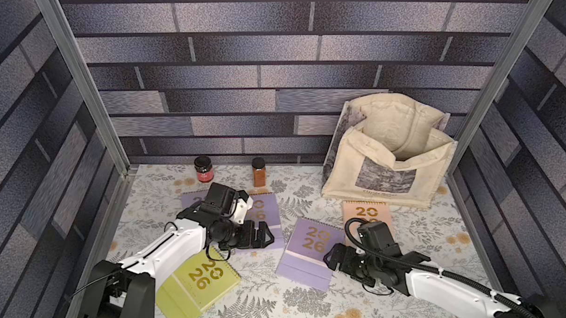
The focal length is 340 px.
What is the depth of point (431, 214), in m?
1.103
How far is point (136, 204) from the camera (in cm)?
112.9
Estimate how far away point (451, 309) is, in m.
0.555
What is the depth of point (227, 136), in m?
1.179
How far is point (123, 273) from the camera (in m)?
0.496
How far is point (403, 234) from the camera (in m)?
1.053
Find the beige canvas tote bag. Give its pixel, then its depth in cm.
(396, 148), 112.2 cm
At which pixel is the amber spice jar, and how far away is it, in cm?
(258, 163), 110.7 cm
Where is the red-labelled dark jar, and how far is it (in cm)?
(204, 169), 113.0 cm
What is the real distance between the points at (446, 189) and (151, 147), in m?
1.050
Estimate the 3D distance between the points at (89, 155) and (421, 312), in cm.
106.3
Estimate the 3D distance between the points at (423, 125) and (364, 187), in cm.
25.0
